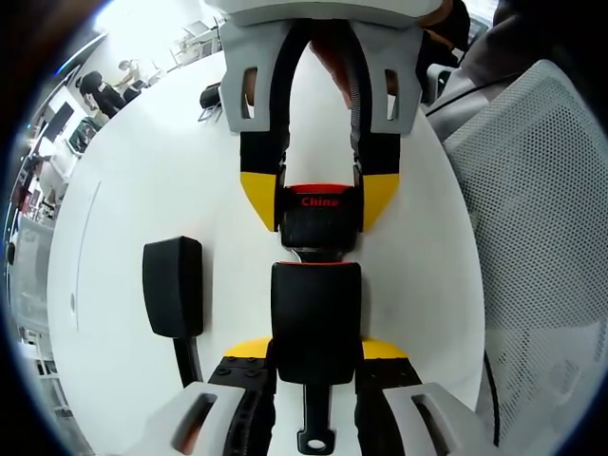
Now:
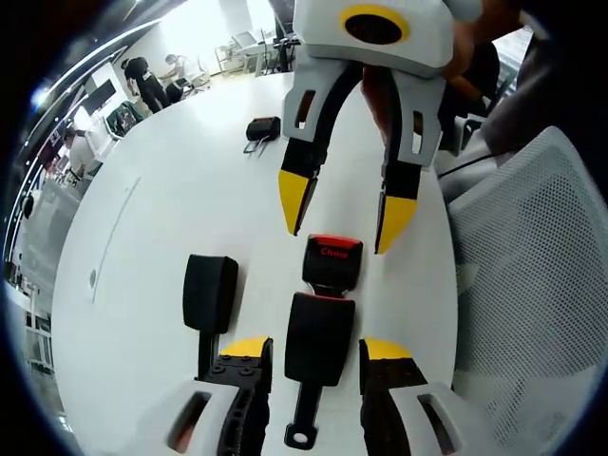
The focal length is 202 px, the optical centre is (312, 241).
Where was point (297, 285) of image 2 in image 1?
[277, 253]
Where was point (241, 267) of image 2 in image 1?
[205, 247]
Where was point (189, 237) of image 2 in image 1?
[148, 228]
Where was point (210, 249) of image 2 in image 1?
[170, 235]
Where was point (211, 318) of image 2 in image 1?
[179, 320]
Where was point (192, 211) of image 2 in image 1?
[148, 198]
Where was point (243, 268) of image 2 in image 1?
[208, 248]
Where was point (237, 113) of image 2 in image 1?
[190, 90]
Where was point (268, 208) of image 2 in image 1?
[229, 172]
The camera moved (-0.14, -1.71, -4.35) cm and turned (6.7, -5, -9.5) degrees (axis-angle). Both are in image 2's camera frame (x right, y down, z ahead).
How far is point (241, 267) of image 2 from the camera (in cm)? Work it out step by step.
In image 1: (205, 247)
Lens distortion: too large to triangulate
Depth: about 19.9 cm
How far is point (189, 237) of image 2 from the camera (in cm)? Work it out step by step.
In image 1: (148, 228)
Lens distortion: too large to triangulate
Depth: about 22.1 cm
